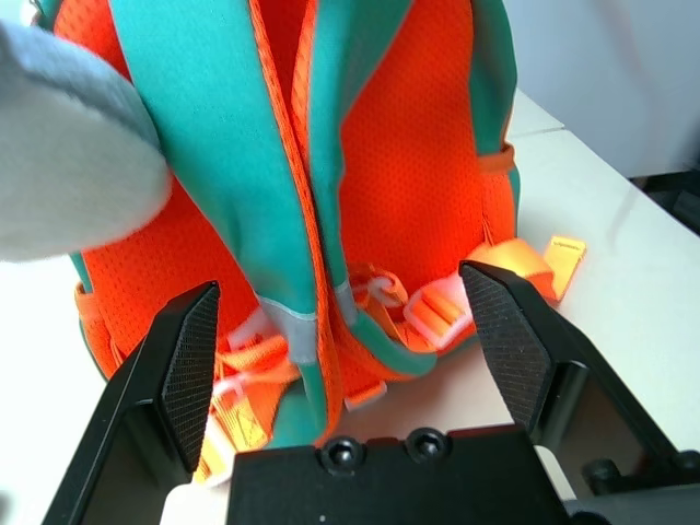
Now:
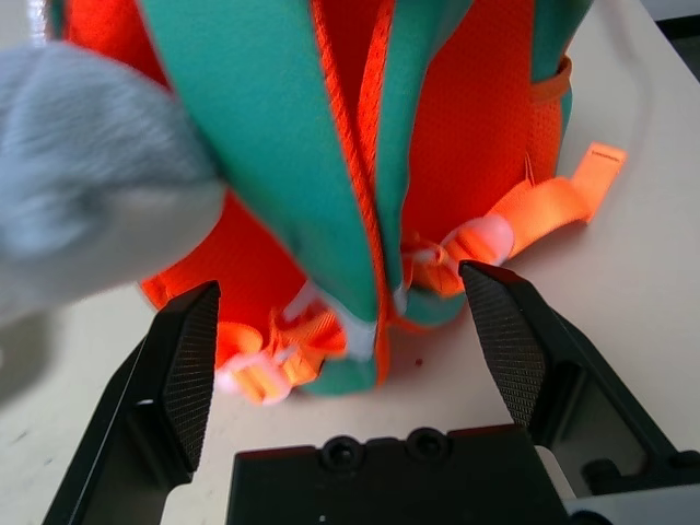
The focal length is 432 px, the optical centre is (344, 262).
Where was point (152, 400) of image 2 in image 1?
on the gripper
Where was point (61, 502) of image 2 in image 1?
on the gripper
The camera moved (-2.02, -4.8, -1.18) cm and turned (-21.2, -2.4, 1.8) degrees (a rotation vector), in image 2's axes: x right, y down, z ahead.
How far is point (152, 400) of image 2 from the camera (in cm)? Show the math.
Same point in image 1: it moves with the camera, so can't triangulate
Depth ≈ 7.9 cm
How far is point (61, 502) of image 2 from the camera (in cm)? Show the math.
Same point in image 1: it moves with the camera, so can't triangulate
Depth ≈ 6.2 cm
